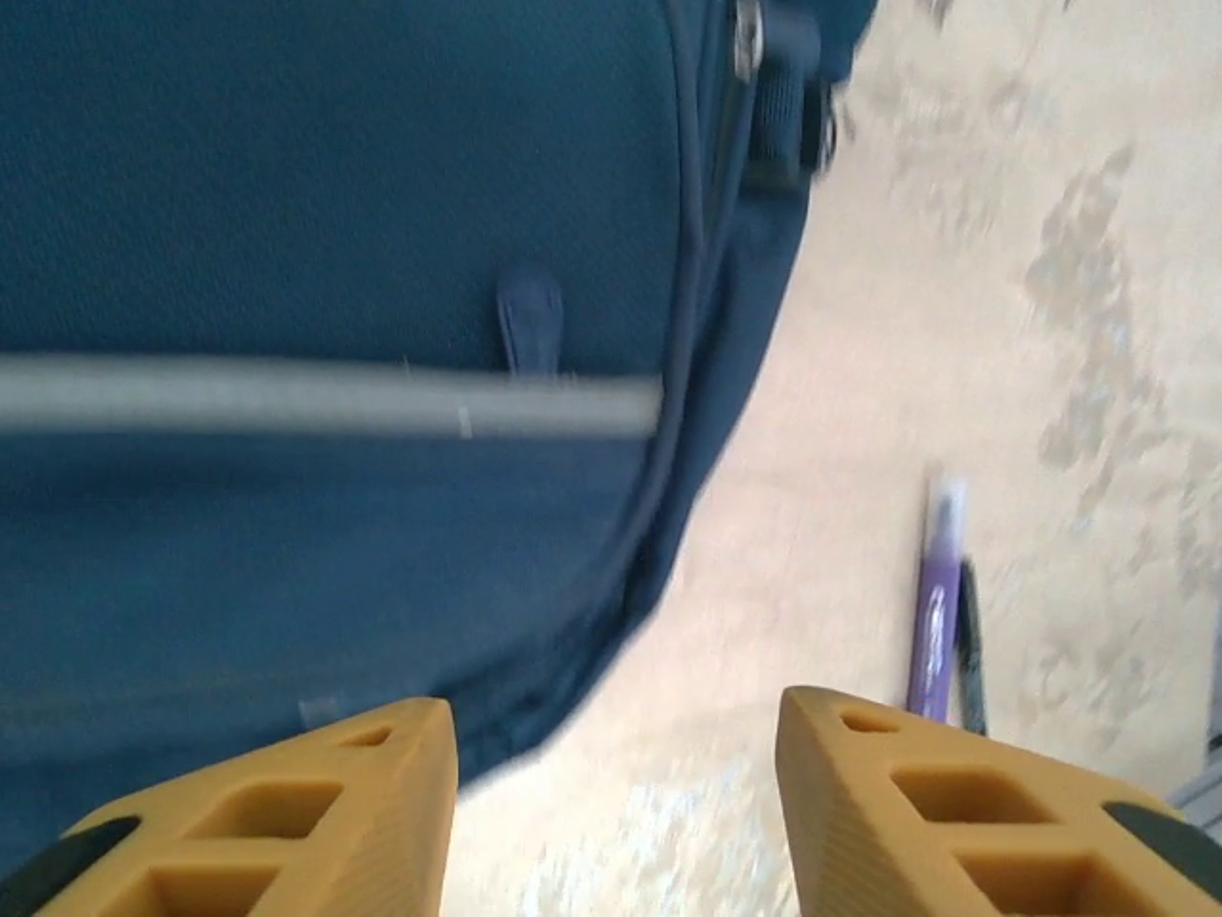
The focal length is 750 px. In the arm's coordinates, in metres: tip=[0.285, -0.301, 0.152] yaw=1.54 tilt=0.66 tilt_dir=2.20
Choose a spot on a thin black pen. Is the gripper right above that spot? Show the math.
Thin black pen: pixel (970, 650)
Spot straight below the gripper: (429, 597)
Gap right in the picture ≈ 0.277 m
Gap up in the picture ≈ -0.074 m
Picture right, in the arm's axes = (cos(yaw), sin(yaw)) = (cos(1.54), sin(1.54)) = (0.031, 1.000)
Picture up, in the arm's axes = (-sin(yaw), cos(yaw)) = (-1.000, 0.031)
Move = gap right · picture right + gap up · picture up = 0.277 · (0.031, 1.000) + (-0.074) · (-1.000, 0.031) = (0.083, 0.275) m
Target = tip + move = (0.285, -0.301) + (0.083, 0.275) = (0.368, -0.026) m
Length of the move = √(0.083² + 0.275²) = 0.287 m
Lined up (within 0.02 m)? 0.287 ≥ 0.02, so no
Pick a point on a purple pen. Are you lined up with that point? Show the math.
Purple pen: pixel (936, 612)
Spot straight below the gripper: (429, 597)
Gap right in the picture ≈ 0.247 m
Gap up in the picture ≈ -0.051 m
Picture right, in the arm's axes = (cos(yaw), sin(yaw)) = (cos(1.54), sin(1.54)) = (0.031, 1.000)
Picture up, in the arm's axes = (-sin(yaw), cos(yaw)) = (-1.000, 0.031)
Move = gap right · picture right + gap up · picture up = 0.247 · (0.031, 1.000) + (-0.051) · (-1.000, 0.031) = (0.059, 0.245) m
Target = tip + move = (0.285, -0.301) + (0.059, 0.245) = (0.344, -0.056) m
Length of the move = √(0.059² + 0.245²) = 0.252 m
Lined up (within 0.02 m)? 0.252 ≥ 0.02, so no
